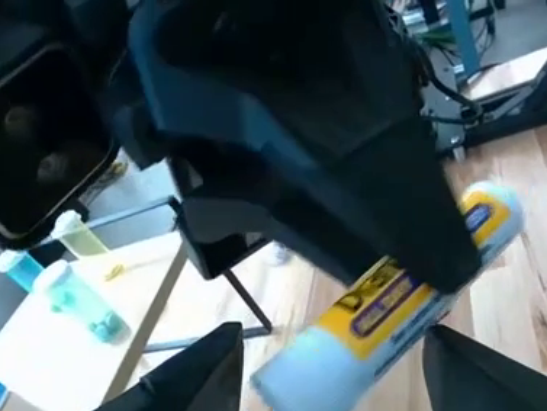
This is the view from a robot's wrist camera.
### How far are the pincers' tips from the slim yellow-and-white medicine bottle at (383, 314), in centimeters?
1.3 centimeters

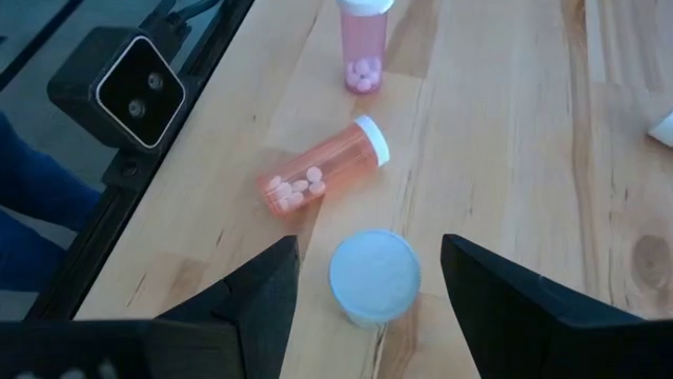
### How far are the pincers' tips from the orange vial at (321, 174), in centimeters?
7.0 centimeters

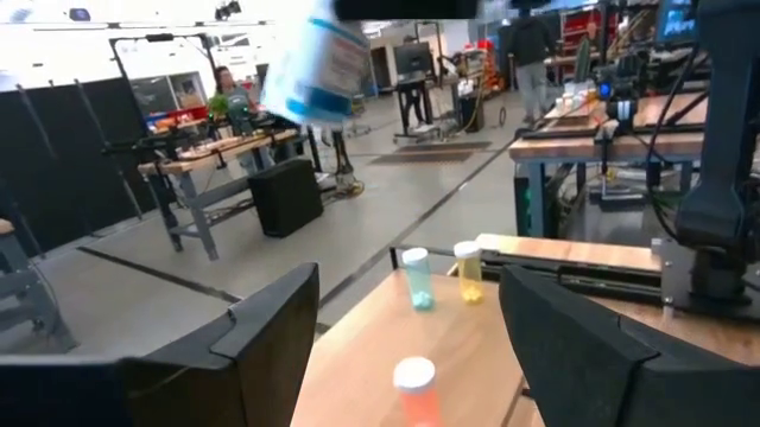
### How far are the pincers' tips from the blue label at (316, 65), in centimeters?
14.3 centimeters

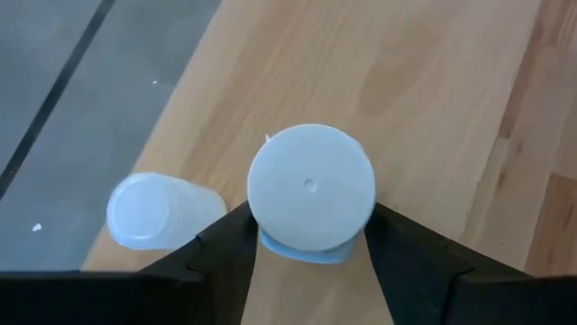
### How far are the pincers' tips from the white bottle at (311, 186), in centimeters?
2.7 centimeters

